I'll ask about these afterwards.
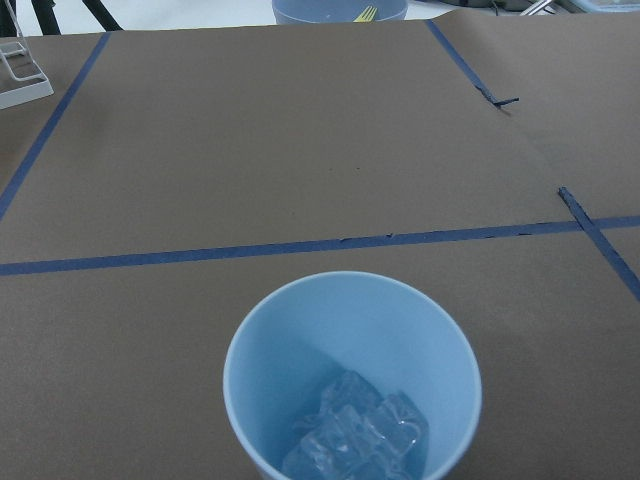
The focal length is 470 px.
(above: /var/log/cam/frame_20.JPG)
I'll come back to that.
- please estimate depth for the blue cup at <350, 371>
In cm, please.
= 19
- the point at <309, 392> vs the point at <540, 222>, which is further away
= point at <540, 222>
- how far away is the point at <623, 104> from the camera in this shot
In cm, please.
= 44
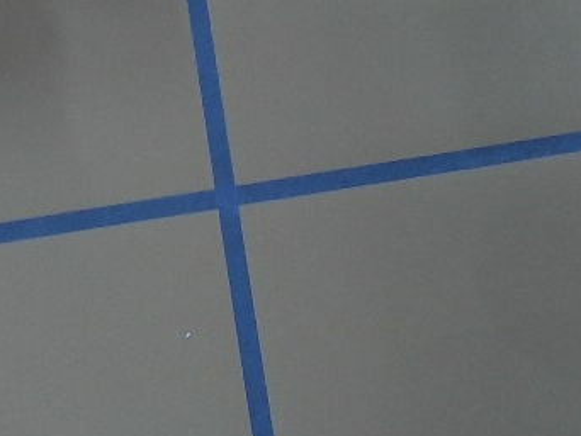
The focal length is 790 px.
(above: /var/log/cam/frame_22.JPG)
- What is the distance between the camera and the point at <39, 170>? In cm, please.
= 38
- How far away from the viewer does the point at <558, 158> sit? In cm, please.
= 39
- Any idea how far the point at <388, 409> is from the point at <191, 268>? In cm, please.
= 12
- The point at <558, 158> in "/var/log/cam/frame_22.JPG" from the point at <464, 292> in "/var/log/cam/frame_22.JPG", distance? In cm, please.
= 8
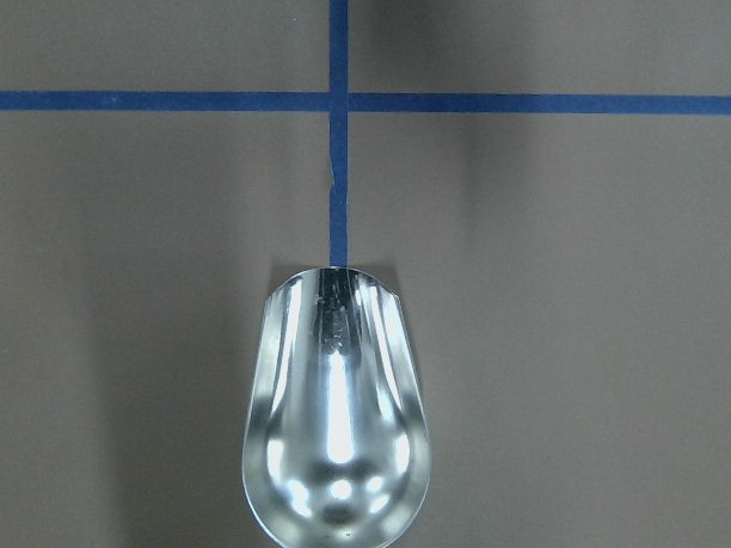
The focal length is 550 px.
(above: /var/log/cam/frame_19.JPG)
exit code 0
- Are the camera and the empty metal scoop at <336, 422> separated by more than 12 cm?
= Yes.
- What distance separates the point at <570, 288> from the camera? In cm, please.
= 32
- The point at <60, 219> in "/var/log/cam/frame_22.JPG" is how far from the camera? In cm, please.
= 38
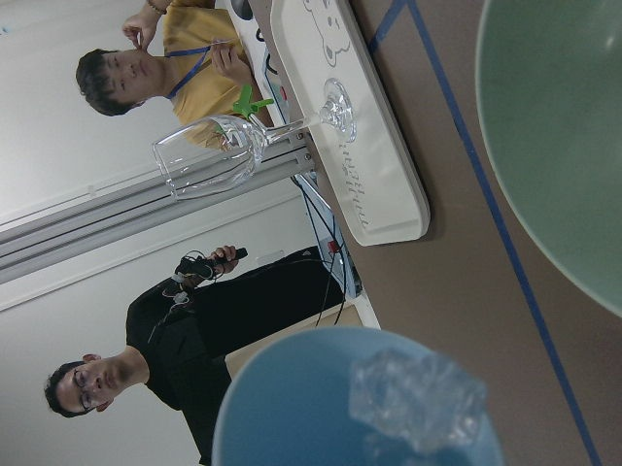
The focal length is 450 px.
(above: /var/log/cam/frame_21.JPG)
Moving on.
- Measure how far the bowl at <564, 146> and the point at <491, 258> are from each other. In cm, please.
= 15
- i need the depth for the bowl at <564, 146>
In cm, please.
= 18
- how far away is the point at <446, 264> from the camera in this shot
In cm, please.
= 39
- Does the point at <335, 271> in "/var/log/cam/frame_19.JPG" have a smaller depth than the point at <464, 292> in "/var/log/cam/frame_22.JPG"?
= Yes.
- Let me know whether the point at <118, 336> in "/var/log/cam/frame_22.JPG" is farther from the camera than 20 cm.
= Yes.
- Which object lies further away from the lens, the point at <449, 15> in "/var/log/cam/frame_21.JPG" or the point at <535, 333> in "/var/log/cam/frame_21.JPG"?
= point at <535, 333> in "/var/log/cam/frame_21.JPG"
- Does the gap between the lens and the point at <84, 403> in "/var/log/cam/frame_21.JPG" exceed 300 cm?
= No.
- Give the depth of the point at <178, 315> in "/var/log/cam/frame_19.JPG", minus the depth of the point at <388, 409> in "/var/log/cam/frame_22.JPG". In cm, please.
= -7
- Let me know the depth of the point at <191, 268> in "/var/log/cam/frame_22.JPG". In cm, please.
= 38
